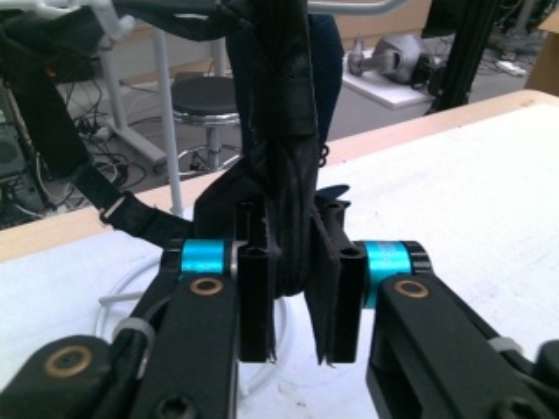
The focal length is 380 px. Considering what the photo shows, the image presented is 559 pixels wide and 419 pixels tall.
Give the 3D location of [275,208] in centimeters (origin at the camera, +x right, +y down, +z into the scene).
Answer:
(-0.1, 0.0, 10.3)

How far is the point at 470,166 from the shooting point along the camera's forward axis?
1.502 ft

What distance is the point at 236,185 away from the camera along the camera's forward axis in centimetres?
13.1

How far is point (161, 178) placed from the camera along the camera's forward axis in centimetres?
152.6

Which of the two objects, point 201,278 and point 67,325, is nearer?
point 201,278

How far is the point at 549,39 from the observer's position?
6.400ft

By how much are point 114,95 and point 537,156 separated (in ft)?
5.287

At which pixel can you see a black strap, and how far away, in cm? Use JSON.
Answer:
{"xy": [290, 175], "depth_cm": 10.0}

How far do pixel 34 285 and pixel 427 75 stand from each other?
2.419 metres

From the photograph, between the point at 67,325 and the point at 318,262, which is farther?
the point at 67,325

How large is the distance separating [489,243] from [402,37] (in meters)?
2.363

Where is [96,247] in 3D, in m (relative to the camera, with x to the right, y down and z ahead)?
(-0.160, 0.033, 0.320)

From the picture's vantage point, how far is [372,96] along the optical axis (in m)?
2.272

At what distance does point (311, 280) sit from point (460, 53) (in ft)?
4.919

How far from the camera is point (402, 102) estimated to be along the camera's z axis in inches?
85.68

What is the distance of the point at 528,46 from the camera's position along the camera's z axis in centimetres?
303.7

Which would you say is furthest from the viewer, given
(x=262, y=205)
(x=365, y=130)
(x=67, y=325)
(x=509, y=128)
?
(x=365, y=130)

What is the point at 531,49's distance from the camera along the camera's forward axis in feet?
9.958
